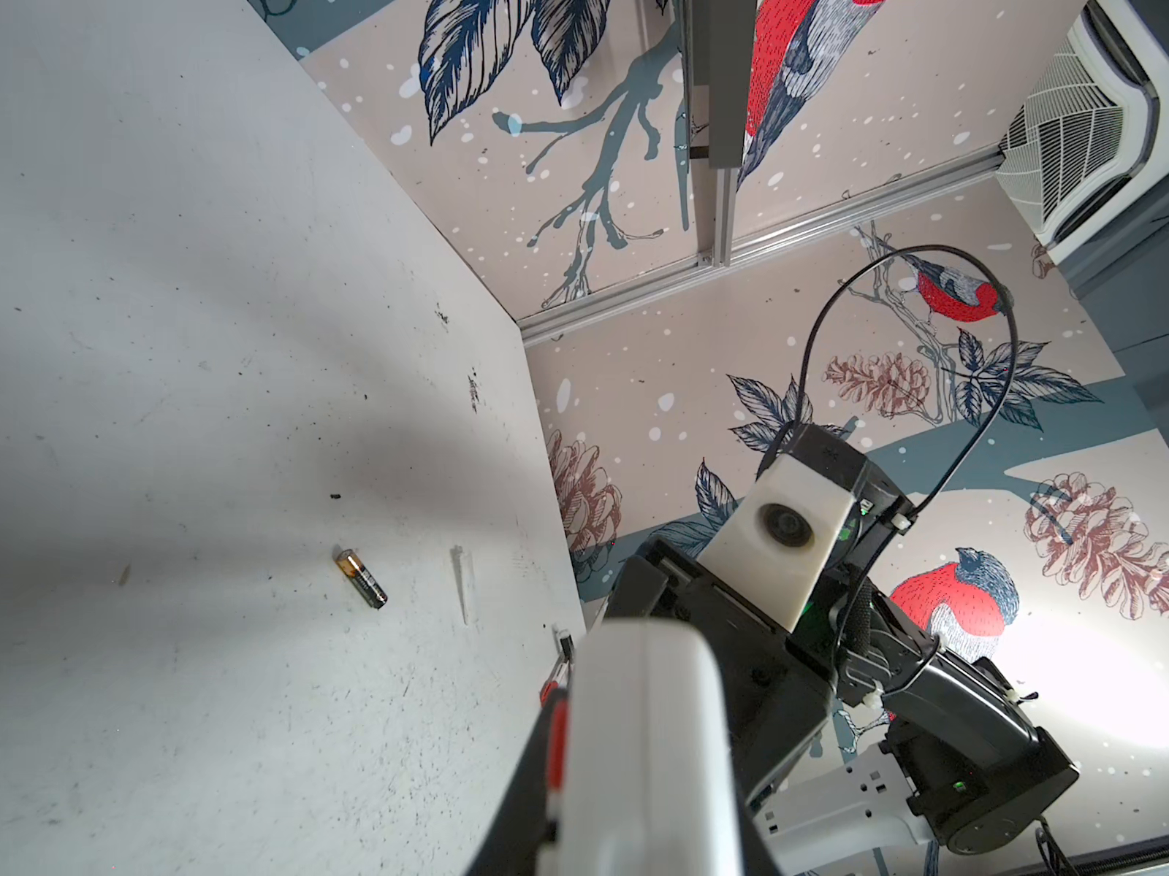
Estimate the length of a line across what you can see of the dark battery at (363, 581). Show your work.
Real size ≈ 4.4 cm
Opposite edges: (341, 551), (381, 606)
Size in pixels = √((381 − 341)² + (606 − 551)²) = 68 px
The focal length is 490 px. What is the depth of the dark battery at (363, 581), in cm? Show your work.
Distance from the camera = focal length × real size / size in pixels = 490 × 4.4 / 68 = 31.7 cm
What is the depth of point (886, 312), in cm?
88.2
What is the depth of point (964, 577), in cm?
76.6
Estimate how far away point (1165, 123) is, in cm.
162.9
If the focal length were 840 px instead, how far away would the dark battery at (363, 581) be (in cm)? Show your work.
Distance from the camera = focal length × real size / size in pixels = 840 × 4.4 / 68 = 54.4 cm
